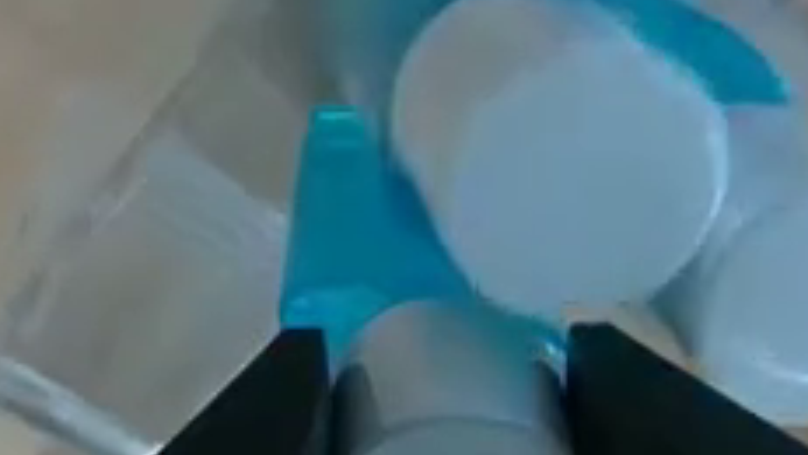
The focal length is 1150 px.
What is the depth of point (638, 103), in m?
0.082
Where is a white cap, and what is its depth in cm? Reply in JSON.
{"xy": [561, 131], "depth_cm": 8.3}
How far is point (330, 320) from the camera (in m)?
0.113
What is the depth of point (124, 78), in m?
0.176
